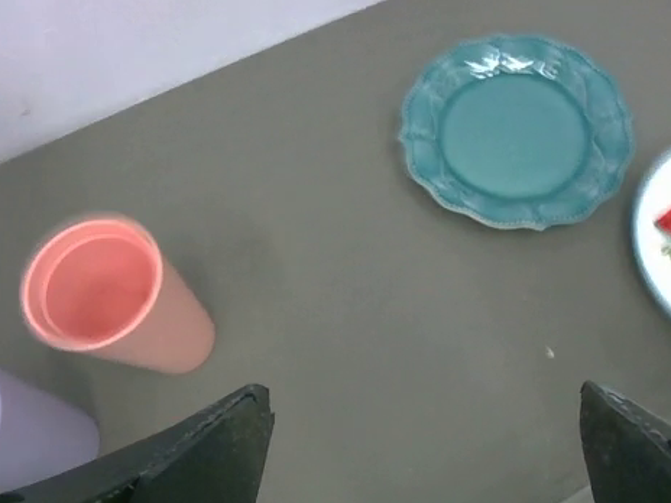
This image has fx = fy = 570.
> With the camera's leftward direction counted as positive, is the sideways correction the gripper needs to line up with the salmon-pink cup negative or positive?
Positive.
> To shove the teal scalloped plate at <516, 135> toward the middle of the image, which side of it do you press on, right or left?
Right.
